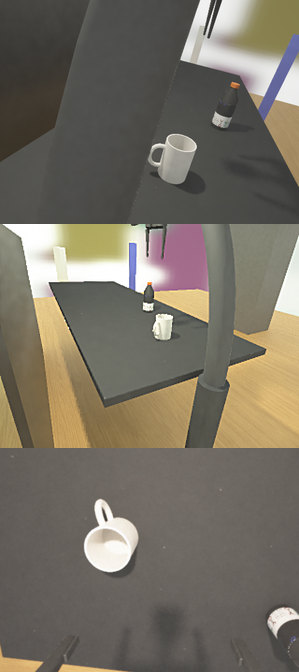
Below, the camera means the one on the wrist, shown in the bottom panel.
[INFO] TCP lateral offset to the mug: 4.1 in to the left.
